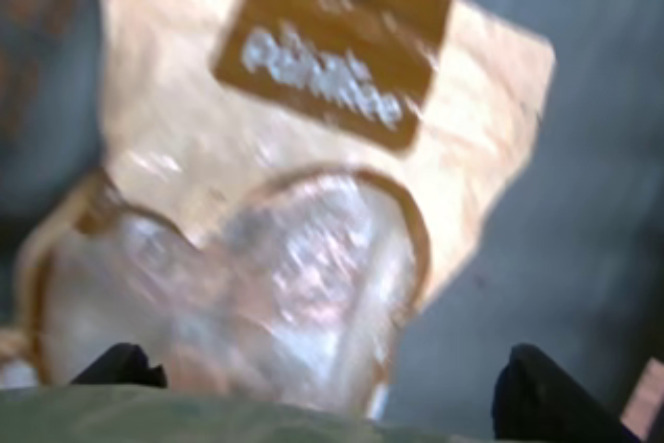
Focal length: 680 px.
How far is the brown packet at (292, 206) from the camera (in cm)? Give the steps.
Actual size ~ 13.1 cm
Endpoints: (102, 125), (453, 275)
Apparent size = sqrt((453 - 102)**2 + (275 - 125)**2) = 382 px
Depth = focal length * actual size / apparent size = 680 * 13.1 / 382 = 23.3 cm
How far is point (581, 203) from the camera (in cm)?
25.0
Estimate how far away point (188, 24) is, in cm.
21.3
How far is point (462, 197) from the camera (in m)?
0.24
